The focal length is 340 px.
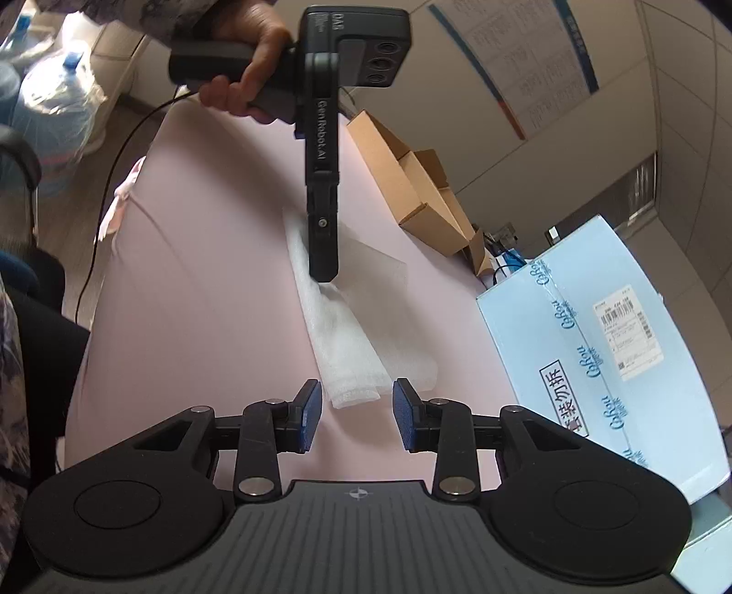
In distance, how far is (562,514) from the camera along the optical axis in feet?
0.131

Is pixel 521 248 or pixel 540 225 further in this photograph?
pixel 521 248

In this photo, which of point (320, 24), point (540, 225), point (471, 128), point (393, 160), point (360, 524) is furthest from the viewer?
point (540, 225)

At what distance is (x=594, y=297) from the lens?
1.433 ft

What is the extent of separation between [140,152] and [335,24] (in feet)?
4.491

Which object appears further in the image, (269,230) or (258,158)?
(258,158)

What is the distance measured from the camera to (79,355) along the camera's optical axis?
0.269m

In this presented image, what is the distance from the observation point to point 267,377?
0.169m

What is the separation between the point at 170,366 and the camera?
0.132m

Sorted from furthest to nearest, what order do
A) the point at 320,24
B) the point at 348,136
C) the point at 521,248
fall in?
the point at 521,248, the point at 348,136, the point at 320,24

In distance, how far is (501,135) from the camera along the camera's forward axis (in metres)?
1.844

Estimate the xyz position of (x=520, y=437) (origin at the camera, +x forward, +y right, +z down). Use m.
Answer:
(0.071, 0.040, 0.032)

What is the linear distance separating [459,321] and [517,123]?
199.6 centimetres

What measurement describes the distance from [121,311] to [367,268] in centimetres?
22.1

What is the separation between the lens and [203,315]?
0.158 metres

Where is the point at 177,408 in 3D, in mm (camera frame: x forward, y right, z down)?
(124, -74, 43)

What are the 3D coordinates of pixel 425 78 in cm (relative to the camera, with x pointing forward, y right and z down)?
(145.3, 36.3, -117.7)

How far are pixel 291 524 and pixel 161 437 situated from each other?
0.048 m

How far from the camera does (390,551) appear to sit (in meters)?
0.039

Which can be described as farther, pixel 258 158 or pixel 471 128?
pixel 471 128

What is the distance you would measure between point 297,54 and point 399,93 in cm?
164.5

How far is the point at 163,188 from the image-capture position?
179 mm

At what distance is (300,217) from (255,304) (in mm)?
113
